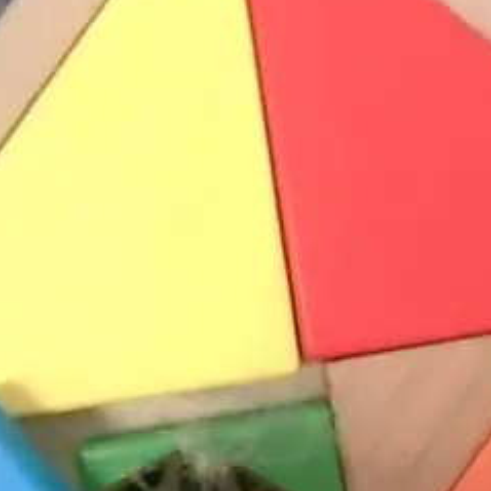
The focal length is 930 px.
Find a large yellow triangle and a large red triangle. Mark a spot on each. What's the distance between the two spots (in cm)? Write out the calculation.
Large yellow triangle: at (109, 263), depth ≈ 12.6 cm
Large red triangle: at (455, 206), depth ≈ 12.7 cm
Gap in the image plane ≈ 4.8 cm
Depth gap = 12.7 - 12.6 = 0.1 cm
Straight-line distance = √(gap in the image plane² + depth gap²) = √(4.8² + 0.1²) = 4.8 cm
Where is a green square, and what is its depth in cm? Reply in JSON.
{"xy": [282, 442], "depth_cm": 12.8}
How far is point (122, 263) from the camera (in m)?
0.13
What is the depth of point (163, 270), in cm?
12.6
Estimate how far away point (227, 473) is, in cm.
12.2
